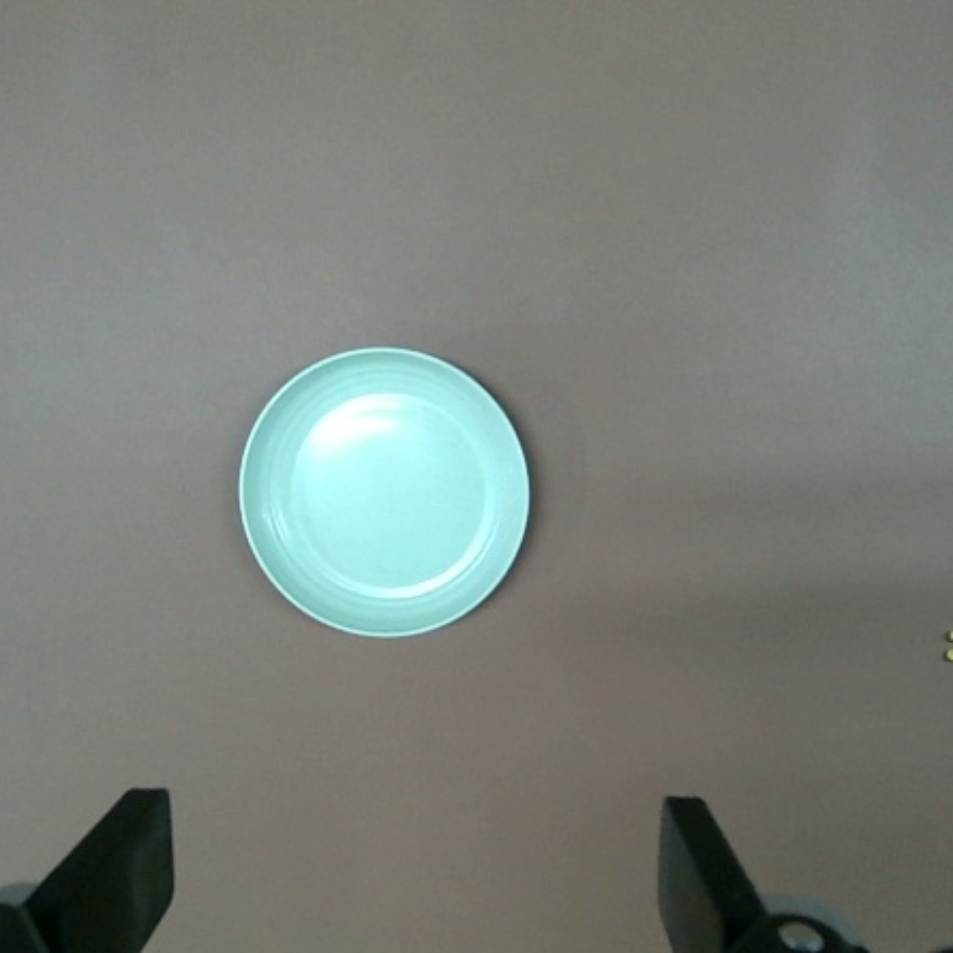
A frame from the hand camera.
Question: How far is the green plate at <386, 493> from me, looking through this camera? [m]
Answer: around 0.590 meters

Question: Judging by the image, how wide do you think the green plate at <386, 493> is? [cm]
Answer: around 19.8 centimeters

